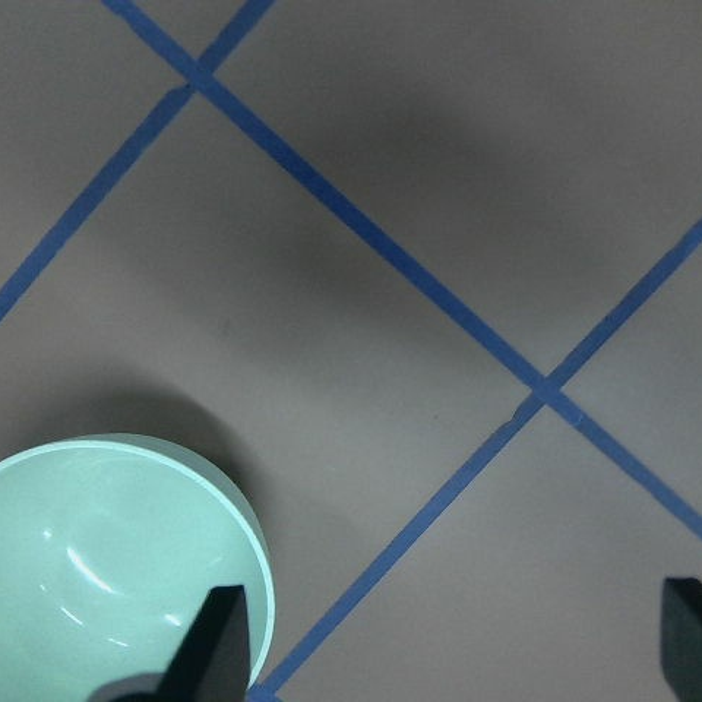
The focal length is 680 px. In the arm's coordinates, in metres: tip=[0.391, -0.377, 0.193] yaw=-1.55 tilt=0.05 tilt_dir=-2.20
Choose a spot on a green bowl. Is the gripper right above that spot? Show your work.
Green bowl: at (76, 559)
Going straight down, the gripper lands at: (407, 411)
Gap right in the picture ≈ -0.168 m
Gap up in the picture ≈ -0.068 m
Picture right, in the arm's axes = (cos(yaw), sin(yaw)) = (cos(-1.55), sin(-1.55)) = (0.021, -1.000)
Picture up, in the arm's axes = (-sin(yaw), cos(yaw)) = (1.000, 0.021)
Move = gap right × picture right + gap up × picture up = -0.168 × (0.021, -1.000) + (-0.068) × (1.000, 0.021) = (-0.072, 0.167) m
New position = tip + move = (0.391, -0.377) + (-0.072, 0.167) = (0.319, -0.210) m
Distance to move = √((-0.072)² + 0.167²) = 0.182 m
Lined up (within 0.02 m)? 0.182 ≥ 0.02, so no
